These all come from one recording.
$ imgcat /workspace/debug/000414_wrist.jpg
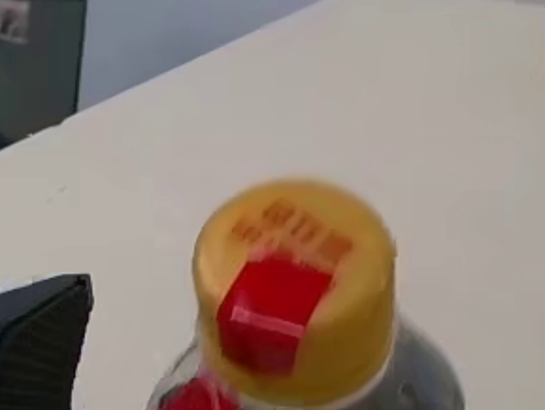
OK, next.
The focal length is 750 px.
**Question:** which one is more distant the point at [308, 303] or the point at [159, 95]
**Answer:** The point at [159, 95].

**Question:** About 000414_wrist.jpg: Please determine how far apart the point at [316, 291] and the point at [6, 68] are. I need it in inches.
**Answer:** 36.3 in.

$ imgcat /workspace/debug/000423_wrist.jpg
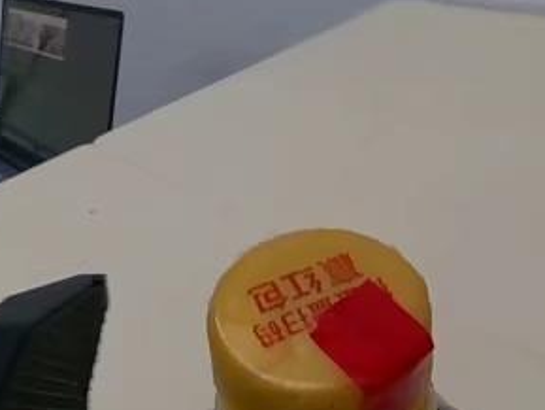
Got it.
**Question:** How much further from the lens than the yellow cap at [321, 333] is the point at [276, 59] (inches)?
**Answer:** 26.1 in.

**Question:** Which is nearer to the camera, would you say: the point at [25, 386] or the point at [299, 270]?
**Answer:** The point at [25, 386].

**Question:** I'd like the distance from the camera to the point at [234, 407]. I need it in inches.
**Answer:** 4.0 in.

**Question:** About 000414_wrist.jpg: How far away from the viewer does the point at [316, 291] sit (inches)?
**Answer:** 4.0 in.

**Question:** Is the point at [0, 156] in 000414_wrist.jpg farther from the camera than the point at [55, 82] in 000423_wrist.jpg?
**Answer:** No.

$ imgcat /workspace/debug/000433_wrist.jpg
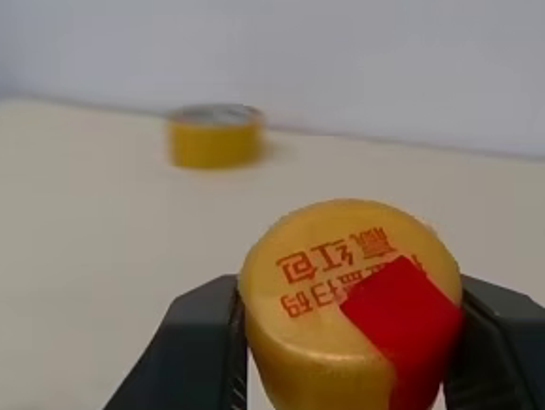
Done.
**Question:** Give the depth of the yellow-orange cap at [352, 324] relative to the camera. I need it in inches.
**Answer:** 3.3 in.

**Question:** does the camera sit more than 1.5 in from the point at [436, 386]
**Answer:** Yes.

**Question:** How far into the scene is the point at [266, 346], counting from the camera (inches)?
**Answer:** 3.3 in.

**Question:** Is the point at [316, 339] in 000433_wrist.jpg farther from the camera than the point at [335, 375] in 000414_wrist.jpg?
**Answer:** No.

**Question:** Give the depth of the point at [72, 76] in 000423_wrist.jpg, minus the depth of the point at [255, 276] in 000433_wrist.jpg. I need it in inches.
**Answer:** 32.3 in.

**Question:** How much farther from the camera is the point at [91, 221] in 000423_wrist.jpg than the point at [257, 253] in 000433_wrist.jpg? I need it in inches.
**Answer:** 17.3 in.

